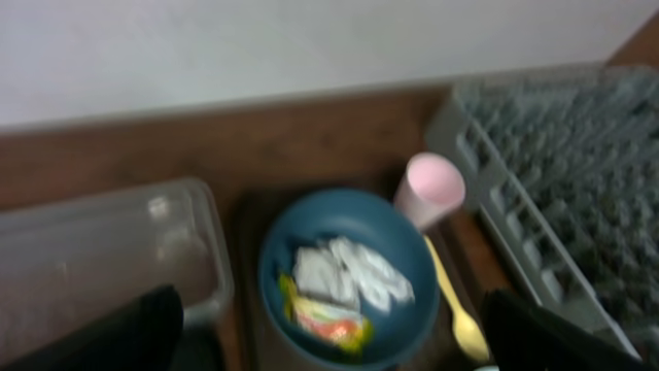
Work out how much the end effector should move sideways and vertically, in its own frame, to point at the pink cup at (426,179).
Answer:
Right by 5.0 inches, down by 4.6 inches
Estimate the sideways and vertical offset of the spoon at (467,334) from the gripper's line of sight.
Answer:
Right by 6.4 inches, down by 10.3 inches
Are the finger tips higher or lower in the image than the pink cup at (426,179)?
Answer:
Lower
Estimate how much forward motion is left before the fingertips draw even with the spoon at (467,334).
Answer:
8.2 inches
